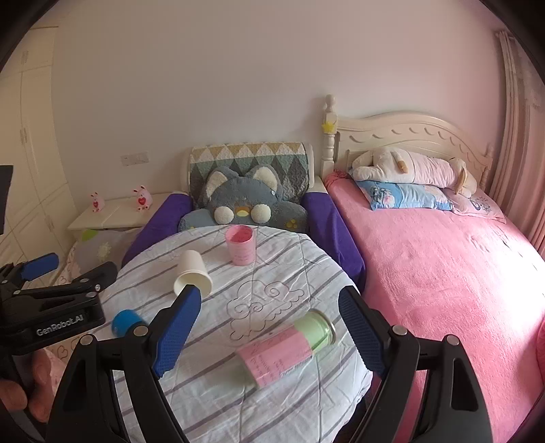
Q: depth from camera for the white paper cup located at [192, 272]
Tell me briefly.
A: Looking through the camera, the white paper cup located at [192, 272] is about 35.4 centimetres away.
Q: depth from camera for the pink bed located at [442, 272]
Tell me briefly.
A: Looking through the camera, the pink bed located at [442, 272] is about 57.7 centimetres away.
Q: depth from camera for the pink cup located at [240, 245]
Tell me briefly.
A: Looking through the camera, the pink cup located at [240, 245] is about 42.8 centimetres away.
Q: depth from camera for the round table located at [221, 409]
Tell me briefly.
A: Looking through the camera, the round table located at [221, 409] is about 21.5 centimetres away.
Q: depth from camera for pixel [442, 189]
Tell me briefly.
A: Looking through the camera, pixel [442, 189] is about 104.2 centimetres away.
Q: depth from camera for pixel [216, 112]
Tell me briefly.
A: Looking through the camera, pixel [216, 112] is about 110.5 centimetres away.
